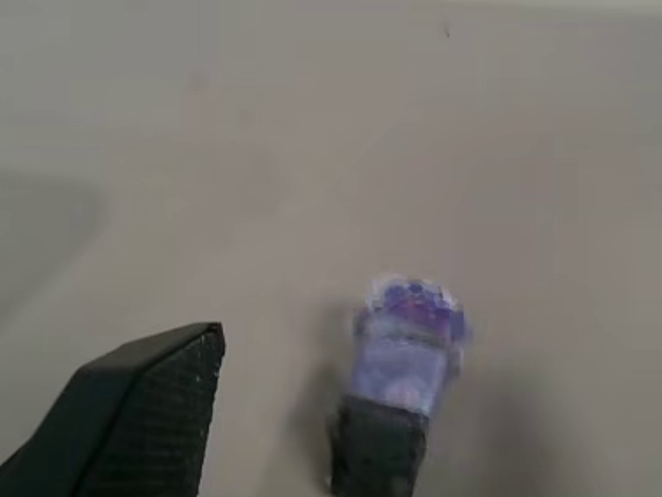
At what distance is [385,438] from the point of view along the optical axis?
0.121 m

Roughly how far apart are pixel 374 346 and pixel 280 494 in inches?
1.30

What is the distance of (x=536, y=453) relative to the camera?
0.422 ft

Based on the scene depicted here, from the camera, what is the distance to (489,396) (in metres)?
0.140

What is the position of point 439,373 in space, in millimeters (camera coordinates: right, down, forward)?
(21, 24, 130)

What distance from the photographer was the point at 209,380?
9.9cm

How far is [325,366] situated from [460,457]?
0.036m

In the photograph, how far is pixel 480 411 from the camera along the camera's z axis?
13.8cm

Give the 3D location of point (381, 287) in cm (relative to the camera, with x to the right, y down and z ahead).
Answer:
(1.1, 0.9, 15.3)

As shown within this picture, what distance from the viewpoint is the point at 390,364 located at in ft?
0.428

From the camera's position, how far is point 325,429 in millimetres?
138

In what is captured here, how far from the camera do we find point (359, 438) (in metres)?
0.122

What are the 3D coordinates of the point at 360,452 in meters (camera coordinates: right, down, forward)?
(0.005, 0.037, 0.122)

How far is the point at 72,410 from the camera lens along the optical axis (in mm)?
70
